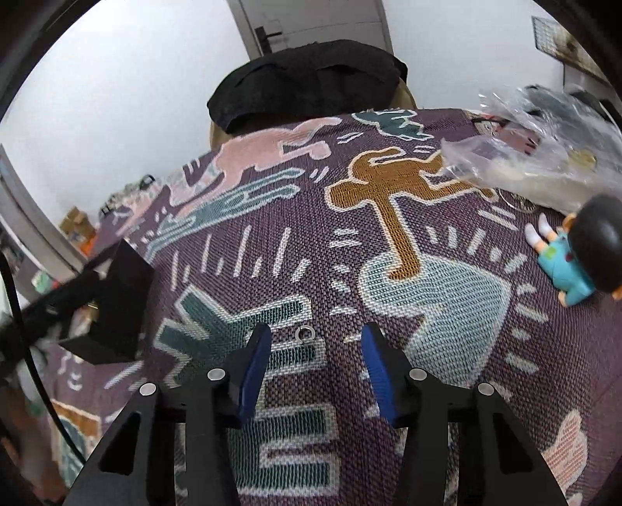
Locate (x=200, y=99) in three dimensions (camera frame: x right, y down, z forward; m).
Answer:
(-0.750, -1.101, 1.142)

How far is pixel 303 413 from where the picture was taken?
12.3 centimetres

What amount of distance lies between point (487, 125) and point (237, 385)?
0.456 m

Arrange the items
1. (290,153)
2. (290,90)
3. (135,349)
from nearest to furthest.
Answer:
(135,349) → (290,153) → (290,90)

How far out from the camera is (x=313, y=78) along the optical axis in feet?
1.399

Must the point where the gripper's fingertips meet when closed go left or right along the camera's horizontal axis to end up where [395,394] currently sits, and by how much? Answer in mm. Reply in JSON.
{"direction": "right", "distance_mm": 26}

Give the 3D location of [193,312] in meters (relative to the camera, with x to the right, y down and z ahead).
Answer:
(-0.106, 0.039, 0.188)

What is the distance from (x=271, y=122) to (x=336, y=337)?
531 mm

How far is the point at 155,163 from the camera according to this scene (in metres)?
1.400

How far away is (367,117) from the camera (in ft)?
1.036

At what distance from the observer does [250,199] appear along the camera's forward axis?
0.267m

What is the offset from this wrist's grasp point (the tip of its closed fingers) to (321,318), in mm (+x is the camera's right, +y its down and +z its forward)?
(3, -2, 29)

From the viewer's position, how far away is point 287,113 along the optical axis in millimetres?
476

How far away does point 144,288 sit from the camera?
21.6 centimetres

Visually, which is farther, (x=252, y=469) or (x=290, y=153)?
(x=290, y=153)

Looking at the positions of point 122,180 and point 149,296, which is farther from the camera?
point 122,180

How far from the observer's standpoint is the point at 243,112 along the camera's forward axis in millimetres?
432

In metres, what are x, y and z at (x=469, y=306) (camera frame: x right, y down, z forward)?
(0.102, 0.026, 0.133)

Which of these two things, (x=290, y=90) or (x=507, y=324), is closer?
(x=507, y=324)

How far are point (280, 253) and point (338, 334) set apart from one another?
0.294 ft

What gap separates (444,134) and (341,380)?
1.119 ft

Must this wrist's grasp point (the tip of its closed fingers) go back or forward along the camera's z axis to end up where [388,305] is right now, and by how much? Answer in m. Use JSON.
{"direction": "forward", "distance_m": 0.022}

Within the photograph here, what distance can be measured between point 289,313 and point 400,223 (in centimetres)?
11.7

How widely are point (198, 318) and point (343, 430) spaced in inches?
5.69

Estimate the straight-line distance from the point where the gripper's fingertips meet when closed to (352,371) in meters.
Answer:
0.033

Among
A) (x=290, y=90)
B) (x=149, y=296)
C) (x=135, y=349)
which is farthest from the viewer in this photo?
(x=290, y=90)

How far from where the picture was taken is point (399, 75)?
1.335 ft
